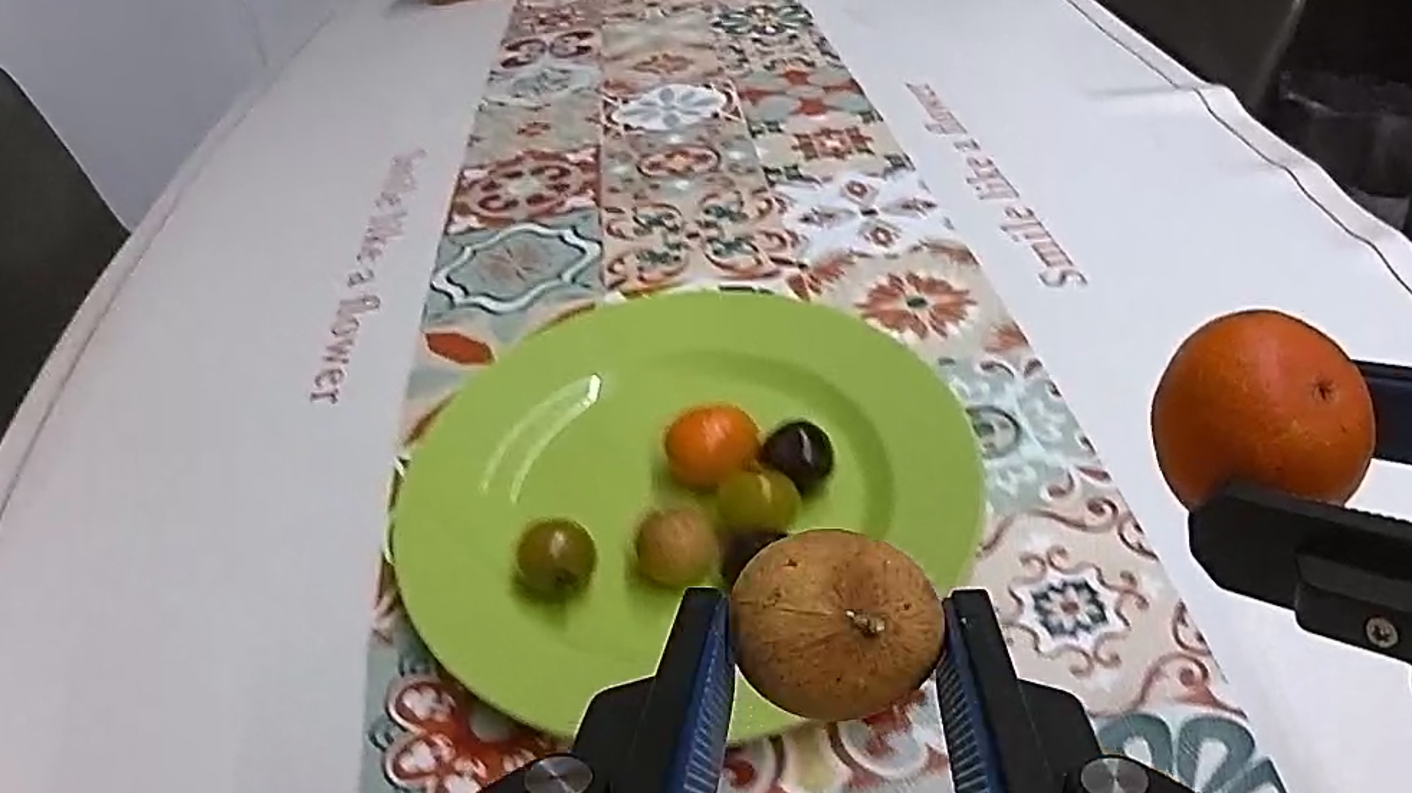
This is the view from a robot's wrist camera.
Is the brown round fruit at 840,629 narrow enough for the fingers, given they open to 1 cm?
no

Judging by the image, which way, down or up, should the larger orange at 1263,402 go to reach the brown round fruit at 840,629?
down

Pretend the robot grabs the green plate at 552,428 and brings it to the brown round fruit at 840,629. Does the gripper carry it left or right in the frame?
right

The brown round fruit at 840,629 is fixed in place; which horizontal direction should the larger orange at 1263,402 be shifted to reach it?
left

